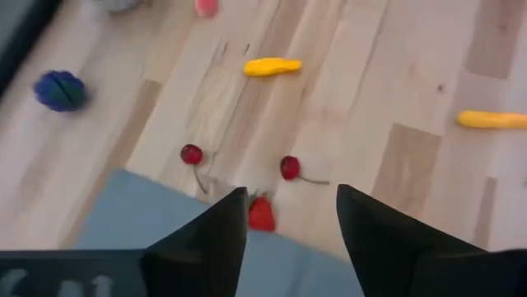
Suppose a coordinate system puts the purple ball at a lower x than the small red strawberry near (261, 212). Toward which image side, left or right, does x increase?
right
If a card slides sideways across the lens and the small red strawberry near (261, 212) is still visible after the purple ball is hidden, which side did the card come from, left or right?
left
